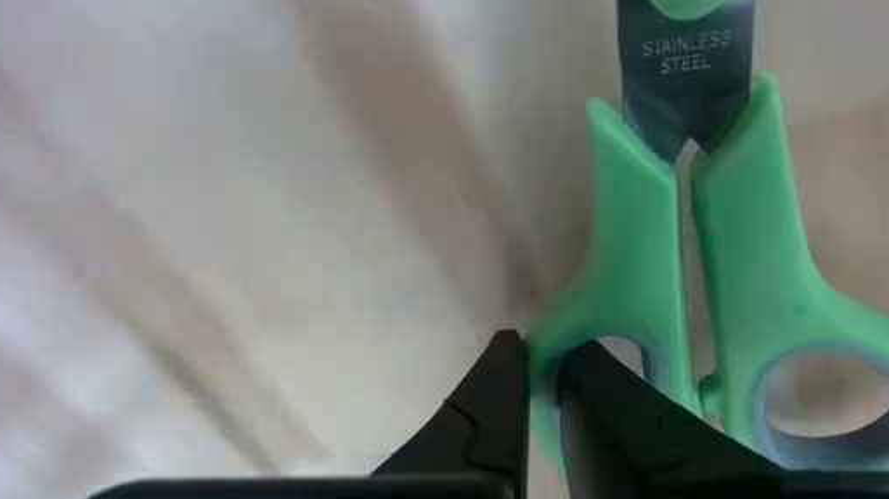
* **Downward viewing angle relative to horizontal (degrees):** 55°
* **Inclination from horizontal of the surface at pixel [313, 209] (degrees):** 0°
